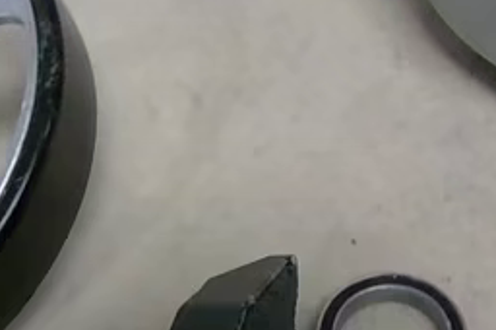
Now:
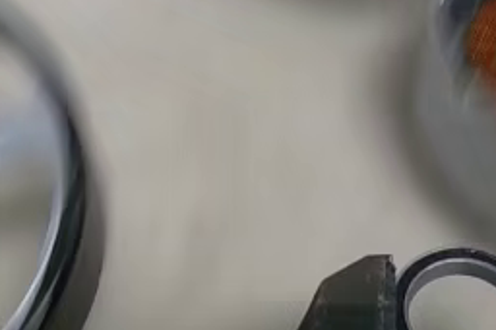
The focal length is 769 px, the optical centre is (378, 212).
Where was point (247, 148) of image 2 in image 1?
[242, 20]
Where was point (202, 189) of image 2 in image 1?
[198, 64]
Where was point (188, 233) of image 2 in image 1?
[187, 109]
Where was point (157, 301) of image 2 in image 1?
[160, 178]
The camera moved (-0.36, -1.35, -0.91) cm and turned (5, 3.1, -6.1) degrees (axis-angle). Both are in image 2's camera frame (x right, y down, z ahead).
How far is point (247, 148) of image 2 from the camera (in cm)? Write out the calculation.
Match in image 1: (242, 20)
Lens distortion: small
Without the rotation = (242, 20) rotated by (-5, -3.1, 6.1) degrees = (219, 73)
Shift in y = 73 − 148 = -75 px
Pixels from centre = 73 − 212 = -139 px
Depth = (focal length × move down − pixels from centre × move ahead) ÷ shift = (769 × (-1.35) − (-139) × (-0.91)) ÷ (-75) = (-1038.15 − 126.49) ÷ (-75) = -1164.64 ÷ (-75) = 15.5 cm
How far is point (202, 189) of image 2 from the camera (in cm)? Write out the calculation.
Match in image 1: (198, 64)
Lens distortion: small
Without the rotation = (198, 64) rotated by (-5, -3.1, 6.1) degrees = (170, 111)
Shift in y = 111 − 189 = -78 px
Pixels from centre = 111 − 212 = -101 px
Depth = (focal length × move down − pixels from centre × move ahead) ÷ shift = (769 × (-1.35) − (-101) × (-0.91)) ÷ (-78) = (-1038.15 − 91.91) ÷ (-78) = -1130.06 ÷ (-78) = 14.5 cm
